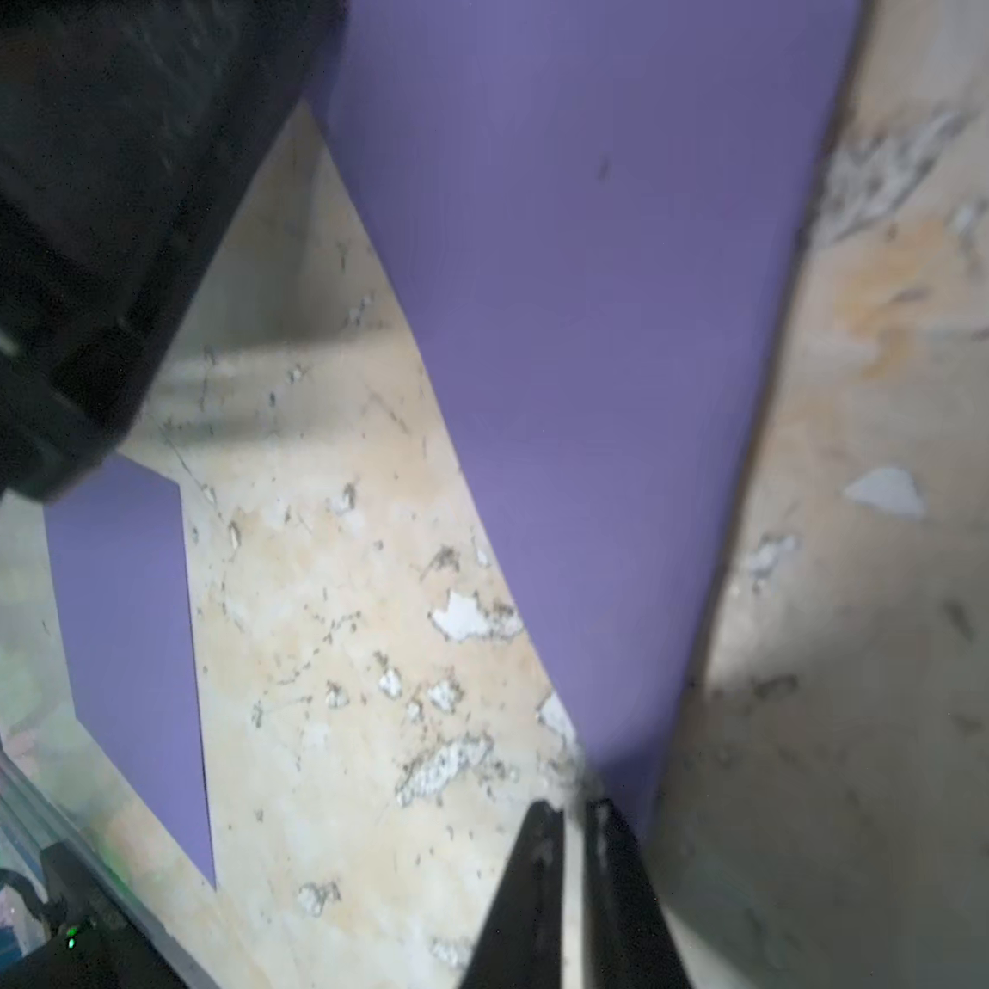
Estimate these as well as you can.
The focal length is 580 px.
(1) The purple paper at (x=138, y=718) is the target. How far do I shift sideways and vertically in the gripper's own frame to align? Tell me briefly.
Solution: Shift 16.8 centimeters to the left and 8.6 centimeters down.
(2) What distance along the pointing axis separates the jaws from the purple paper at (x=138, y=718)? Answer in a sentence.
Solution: Only counting the approach direction, the purple paper at (x=138, y=718) is forward of the fingertip plane by 10.5 centimeters.
